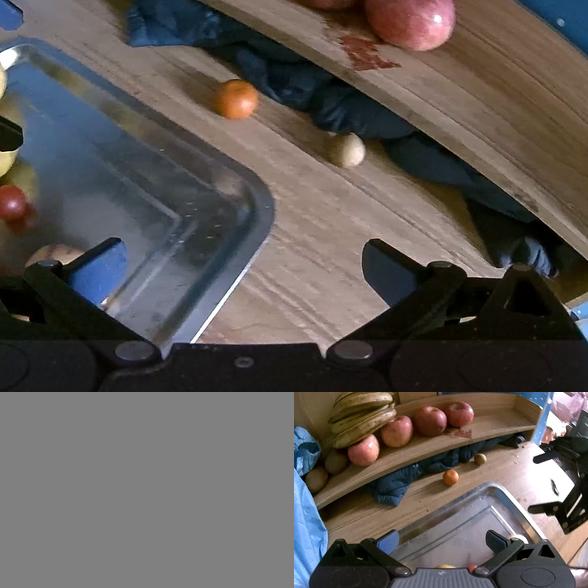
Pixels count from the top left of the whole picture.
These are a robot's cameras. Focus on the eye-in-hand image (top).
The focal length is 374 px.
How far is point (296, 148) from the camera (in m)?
0.28
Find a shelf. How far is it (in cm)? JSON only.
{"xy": [440, 109], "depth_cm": 22.8}
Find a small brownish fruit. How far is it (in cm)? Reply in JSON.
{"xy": [346, 150], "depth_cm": 25.7}
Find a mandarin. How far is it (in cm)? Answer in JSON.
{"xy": [237, 99], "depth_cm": 27.2}
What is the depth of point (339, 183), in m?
0.26
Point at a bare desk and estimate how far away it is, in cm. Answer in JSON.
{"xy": [316, 258], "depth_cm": 23.0}
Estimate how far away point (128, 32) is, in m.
0.33
